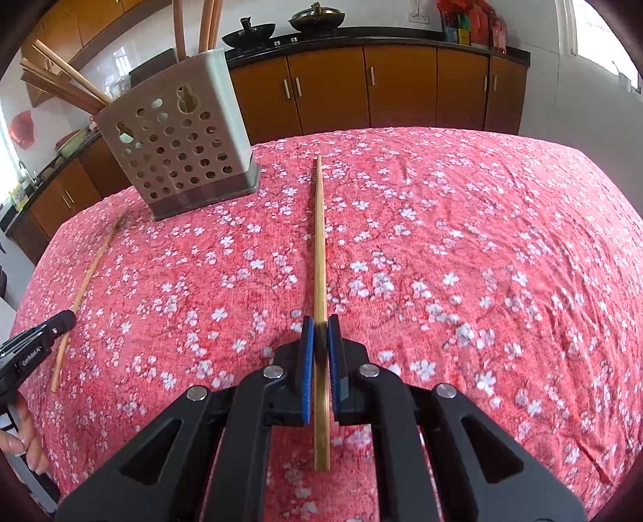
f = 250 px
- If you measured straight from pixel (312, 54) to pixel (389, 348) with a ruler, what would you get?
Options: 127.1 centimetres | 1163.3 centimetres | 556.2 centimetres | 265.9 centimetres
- 127.1 centimetres
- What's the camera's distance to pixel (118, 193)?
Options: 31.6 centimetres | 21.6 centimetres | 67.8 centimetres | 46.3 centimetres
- 31.6 centimetres
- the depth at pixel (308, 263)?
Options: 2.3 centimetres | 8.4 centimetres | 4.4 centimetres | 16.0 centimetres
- 16.0 centimetres
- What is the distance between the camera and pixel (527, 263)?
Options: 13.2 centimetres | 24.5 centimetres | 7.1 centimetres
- 13.2 centimetres
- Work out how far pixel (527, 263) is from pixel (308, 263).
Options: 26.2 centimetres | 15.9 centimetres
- 15.9 centimetres
